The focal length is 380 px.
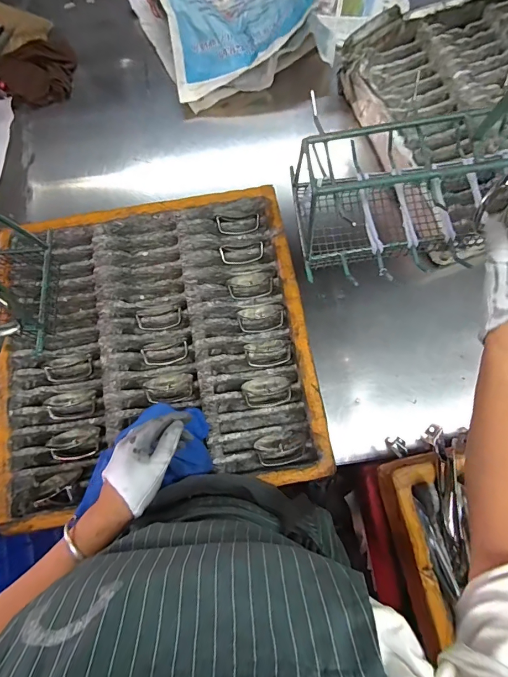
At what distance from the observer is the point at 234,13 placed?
35.00 inches

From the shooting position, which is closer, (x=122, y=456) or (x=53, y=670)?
(x=53, y=670)

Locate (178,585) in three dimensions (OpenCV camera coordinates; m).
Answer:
(-0.051, 0.168, 0.265)

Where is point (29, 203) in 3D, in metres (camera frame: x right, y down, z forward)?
(-0.498, -0.299, 0.827)

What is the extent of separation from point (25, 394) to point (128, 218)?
1.227ft

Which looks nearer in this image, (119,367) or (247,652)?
(247,652)

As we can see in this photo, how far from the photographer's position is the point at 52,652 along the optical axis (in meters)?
0.23

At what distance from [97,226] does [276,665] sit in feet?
2.37

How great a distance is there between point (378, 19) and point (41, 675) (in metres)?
1.11

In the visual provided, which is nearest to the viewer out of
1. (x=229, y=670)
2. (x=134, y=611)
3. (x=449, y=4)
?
(x=229, y=670)

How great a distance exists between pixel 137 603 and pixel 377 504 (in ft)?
1.64

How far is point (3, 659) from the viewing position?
8.91 inches

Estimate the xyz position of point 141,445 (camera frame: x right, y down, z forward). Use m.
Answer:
(-0.126, 0.120, 0.431)

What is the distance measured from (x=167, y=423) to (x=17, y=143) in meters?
0.81

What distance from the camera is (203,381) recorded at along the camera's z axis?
66.2 cm

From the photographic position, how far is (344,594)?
0.834ft

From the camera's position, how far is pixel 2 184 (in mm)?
833

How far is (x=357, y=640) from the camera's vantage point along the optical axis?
0.22 m

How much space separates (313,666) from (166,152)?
95.9 centimetres

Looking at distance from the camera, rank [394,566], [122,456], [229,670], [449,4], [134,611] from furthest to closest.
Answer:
[449,4], [394,566], [122,456], [134,611], [229,670]

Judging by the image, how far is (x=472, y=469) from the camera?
0.37 metres

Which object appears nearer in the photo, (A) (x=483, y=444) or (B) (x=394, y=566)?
(A) (x=483, y=444)

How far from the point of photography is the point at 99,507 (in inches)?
16.76
